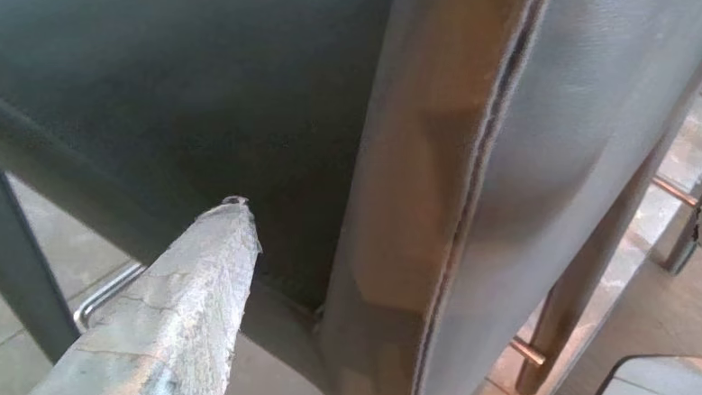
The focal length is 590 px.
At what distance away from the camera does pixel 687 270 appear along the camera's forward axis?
962mm

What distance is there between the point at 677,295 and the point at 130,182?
36.85 inches

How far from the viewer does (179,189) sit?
25.1cm

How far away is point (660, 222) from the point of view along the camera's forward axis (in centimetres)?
104.0

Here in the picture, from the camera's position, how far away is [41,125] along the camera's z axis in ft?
0.919

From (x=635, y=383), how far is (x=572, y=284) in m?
0.109

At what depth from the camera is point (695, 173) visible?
115.4 centimetres

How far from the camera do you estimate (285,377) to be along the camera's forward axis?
789 mm

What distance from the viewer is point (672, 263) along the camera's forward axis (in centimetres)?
96.5

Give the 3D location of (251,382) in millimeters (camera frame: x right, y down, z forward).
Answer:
(-129, 245, 779)

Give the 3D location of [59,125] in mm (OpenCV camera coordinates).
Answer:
(-127, -31, 280)

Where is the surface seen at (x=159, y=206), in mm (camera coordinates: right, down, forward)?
(-75, 4, 247)

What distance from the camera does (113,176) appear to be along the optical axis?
25.9 cm

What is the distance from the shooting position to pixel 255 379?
78.3cm

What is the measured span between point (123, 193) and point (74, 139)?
41 mm
